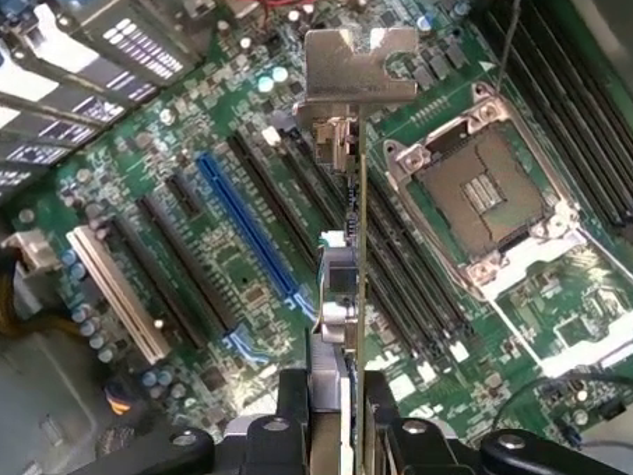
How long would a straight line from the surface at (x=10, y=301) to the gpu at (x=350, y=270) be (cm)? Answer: Looks like 18.0 cm.
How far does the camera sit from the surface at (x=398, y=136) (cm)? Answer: 29.7 cm, roughly.
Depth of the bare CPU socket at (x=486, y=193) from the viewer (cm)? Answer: Depth: 29.7 cm.
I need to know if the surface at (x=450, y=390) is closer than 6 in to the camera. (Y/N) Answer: N
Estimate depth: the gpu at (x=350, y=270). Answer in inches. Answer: About 5.8 in from the camera.
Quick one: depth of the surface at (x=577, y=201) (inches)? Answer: Maybe 11.7 in.
